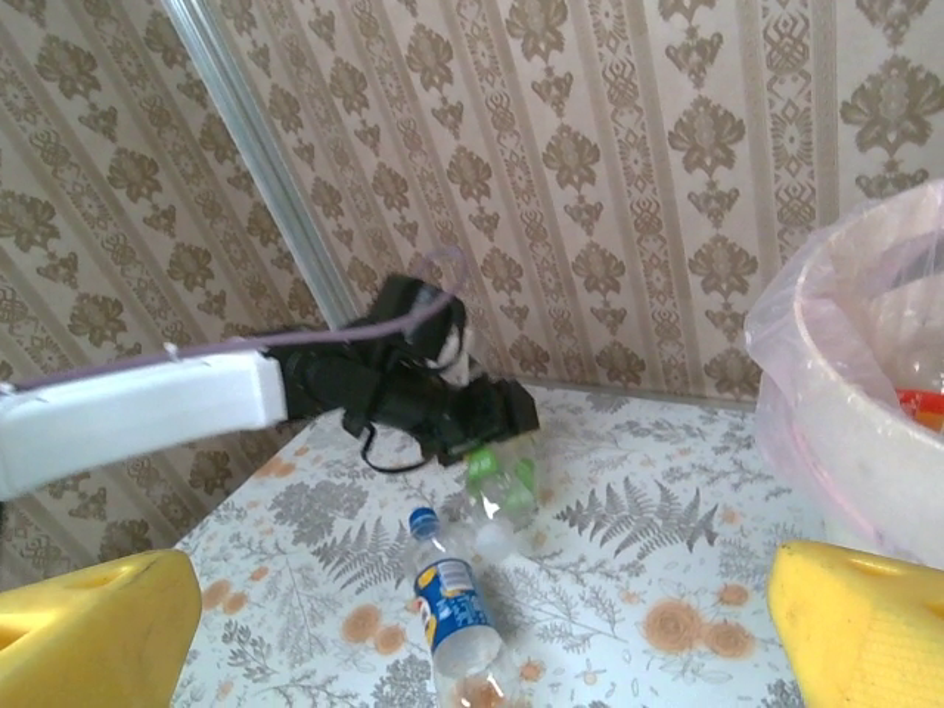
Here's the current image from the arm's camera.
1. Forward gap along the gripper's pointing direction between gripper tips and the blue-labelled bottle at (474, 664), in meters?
around 0.241m
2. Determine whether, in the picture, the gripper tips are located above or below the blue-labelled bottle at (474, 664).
above
